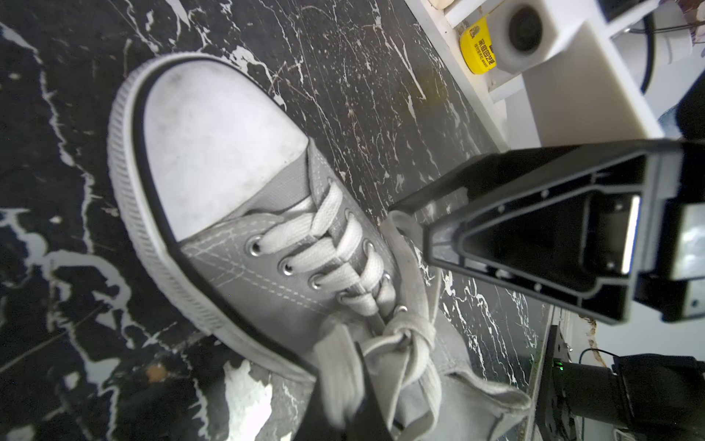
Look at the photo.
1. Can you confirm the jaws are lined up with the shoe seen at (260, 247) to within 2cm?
Nope.
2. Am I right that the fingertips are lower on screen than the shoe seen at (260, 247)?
Yep.
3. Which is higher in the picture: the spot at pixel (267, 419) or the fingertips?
The fingertips.
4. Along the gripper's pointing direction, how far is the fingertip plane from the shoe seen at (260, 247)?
1.6cm.
